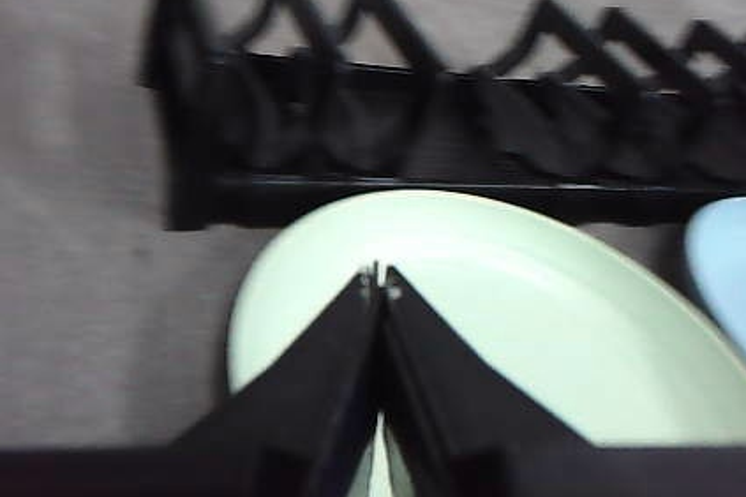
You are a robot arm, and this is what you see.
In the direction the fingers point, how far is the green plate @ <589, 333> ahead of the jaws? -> about 7.0 inches
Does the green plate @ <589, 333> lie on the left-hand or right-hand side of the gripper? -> right
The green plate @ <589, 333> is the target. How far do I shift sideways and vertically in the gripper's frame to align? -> 3.4 inches to the right, 4.9 inches down
